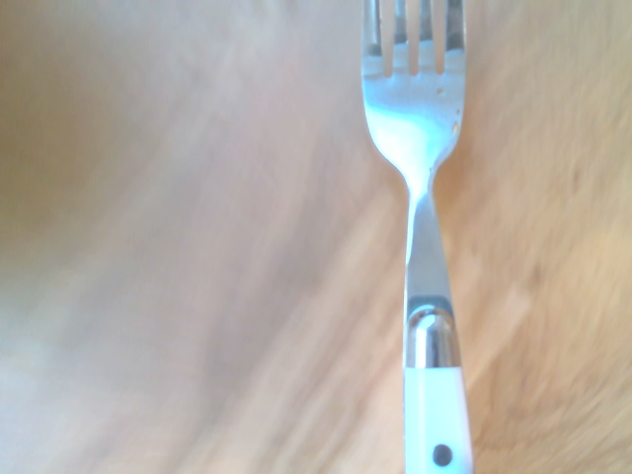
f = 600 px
how far is the spot at [303, 446] from the spot at [616, 387] in real life 9 centimeters
So how far away from us is the spot at [303, 446] in this picture? 17 centimeters
Measure the spot at [497, 413] to the spot at [508, 444], straight line. 1 centimeter
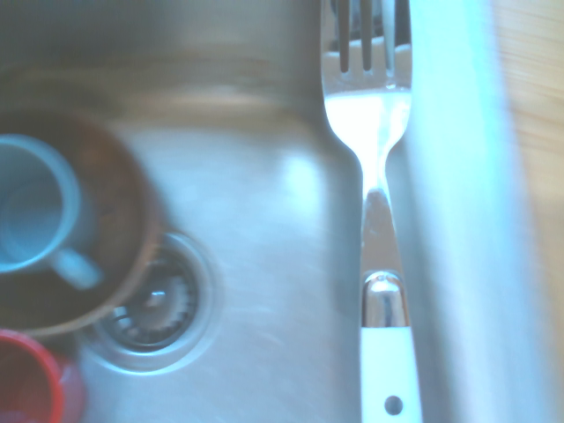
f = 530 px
how far is the spot at [88, 98] from the spot at [82, 63] in real life 3 centimeters
So how far away from us is the spot at [224, 233] in this picture? 43 centimeters
Measure the spot at [243, 386] to the spot at [129, 324], straight line. 10 centimeters
